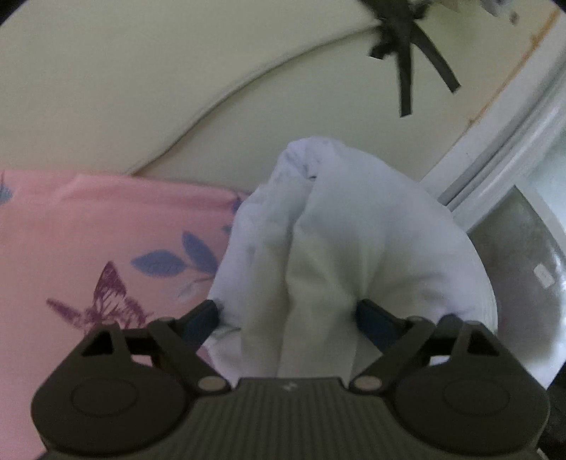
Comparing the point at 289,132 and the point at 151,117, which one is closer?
the point at 151,117

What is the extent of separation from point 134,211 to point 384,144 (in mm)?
289

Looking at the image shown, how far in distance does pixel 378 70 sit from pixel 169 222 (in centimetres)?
24.1

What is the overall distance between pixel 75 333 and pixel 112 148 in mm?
144

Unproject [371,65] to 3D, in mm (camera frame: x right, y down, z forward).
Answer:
(79, -167, 198)

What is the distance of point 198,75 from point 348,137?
174 millimetres

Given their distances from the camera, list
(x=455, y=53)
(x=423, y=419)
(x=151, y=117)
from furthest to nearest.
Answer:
(x=455, y=53) → (x=151, y=117) → (x=423, y=419)

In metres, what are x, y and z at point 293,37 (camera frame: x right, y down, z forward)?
(0.004, -0.157, 0.155)

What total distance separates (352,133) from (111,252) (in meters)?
0.260

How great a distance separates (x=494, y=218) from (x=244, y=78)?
39.2 cm

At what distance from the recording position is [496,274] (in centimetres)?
31.0

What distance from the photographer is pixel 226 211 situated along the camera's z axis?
0.816ft

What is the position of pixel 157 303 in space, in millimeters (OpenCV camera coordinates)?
(-89, 41, 162)

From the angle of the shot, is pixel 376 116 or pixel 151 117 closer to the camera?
pixel 151 117

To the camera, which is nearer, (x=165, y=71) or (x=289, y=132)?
(x=165, y=71)

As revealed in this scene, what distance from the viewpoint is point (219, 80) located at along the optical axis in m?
0.167

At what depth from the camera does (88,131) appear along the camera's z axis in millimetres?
146

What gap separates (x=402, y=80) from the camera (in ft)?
0.728

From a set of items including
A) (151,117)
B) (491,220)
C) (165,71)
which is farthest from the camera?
(491,220)

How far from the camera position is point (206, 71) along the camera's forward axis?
156 mm

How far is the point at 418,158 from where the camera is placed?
351 millimetres

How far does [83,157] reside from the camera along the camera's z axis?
0.160 meters

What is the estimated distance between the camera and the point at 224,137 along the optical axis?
8.41 inches
